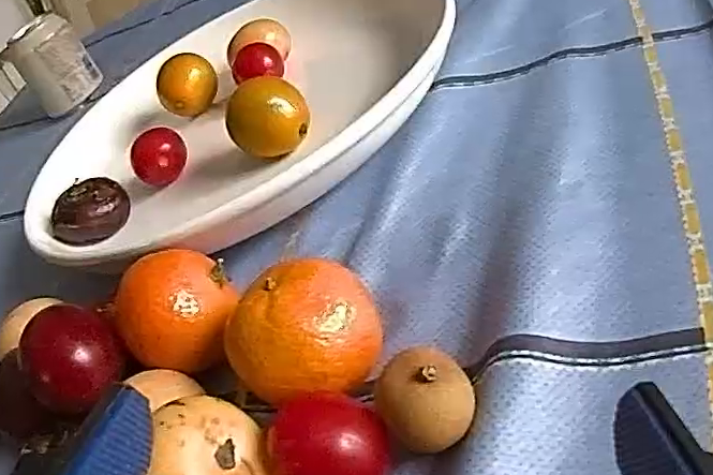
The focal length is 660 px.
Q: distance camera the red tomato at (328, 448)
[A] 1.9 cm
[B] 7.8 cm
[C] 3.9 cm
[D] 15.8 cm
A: [D]
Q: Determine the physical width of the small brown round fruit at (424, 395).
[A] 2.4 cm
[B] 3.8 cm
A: [A]
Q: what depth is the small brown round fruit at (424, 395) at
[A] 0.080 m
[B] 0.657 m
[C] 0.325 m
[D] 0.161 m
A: [D]
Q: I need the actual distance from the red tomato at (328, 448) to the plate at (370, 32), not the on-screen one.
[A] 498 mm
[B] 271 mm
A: [B]
